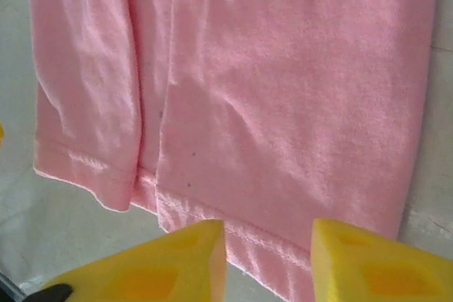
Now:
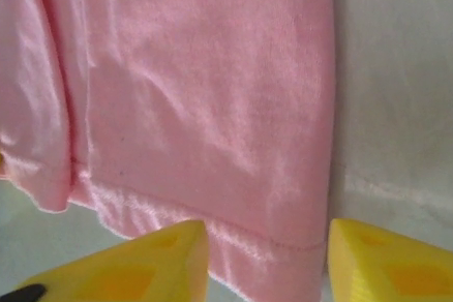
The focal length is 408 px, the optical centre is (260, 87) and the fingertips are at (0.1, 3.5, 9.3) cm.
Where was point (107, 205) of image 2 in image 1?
[170, 212]
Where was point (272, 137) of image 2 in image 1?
[351, 175]
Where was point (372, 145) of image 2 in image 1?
[448, 196]
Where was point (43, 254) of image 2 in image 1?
[88, 248]
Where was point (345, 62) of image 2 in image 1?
[432, 120]
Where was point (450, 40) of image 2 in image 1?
out of view
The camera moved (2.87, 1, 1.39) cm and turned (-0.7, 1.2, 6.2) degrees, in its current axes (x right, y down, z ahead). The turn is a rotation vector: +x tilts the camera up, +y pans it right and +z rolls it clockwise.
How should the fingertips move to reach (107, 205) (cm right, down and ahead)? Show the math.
In image 1: (170, 212)
Lens distortion: small
Without the rotation = (170, 212) rotated by (0.7, -1.2, -6.2) degrees = (175, 217)
Parallax in x = 175 - 107 = 68 px
Pixels from centre = 175 - 260 = -85 px
Depth = (focal length × move right - pixels from centre × move ahead) / parallax = (408 × 2.87 - (-85) × 1.39) / 68 = (1170.96 - (-118.15)) / 68 = 1289.11 / 68 = 19.0 cm
Right of the camera = (x - centre x) × depth / focal length = (107 - 260) × 19.0 / 408 = -7.1 cm
Down from the camera = (y - centre y) × depth / focal length = (205 - 87) × 19.0 / 408 = 5.5 cm
From the fingertips = (right, down, depth) - fingertips = (-7.1, 5.5, 19.0) - (0.1, 3.5, 9.3) = (-7.2, 2.0, 9.7) cm
Between the fingers? no
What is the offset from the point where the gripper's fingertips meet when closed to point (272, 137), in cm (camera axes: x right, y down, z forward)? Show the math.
In image 1: (351, 175)
Lens distortion: small
Without the rotation = (351, 175) rotated by (0.7, -1.2, -6.2) degrees = (351, 160)
Parallax in x = 351 - 272 = 79 px
Pixels from centre = 351 - 260 = 91 px
Depth = (focal length × move right - pixels from centre × move ahead) / parallax = (408 × 2.87 - 91 × 1.39) / 79 = (1170.96 - 126.49) / 79 = 1044.47 / 79 = 13.2 cm
Right of the camera = (x - centre x) × depth / focal length = (272 - 260) × 13.2 / 408 = 0.4 cm
Down from the camera = (y - centre y) × depth / focal length = (137 - 87) × 13.2 / 408 = 1.6 cm
From the fingertips = (right, down, depth) - fingertips = (0.4, 1.6, 13.2) - (0.1, 3.5, 9.3) = (0.3, -1.9, 3.9) cm
Between the fingers? no
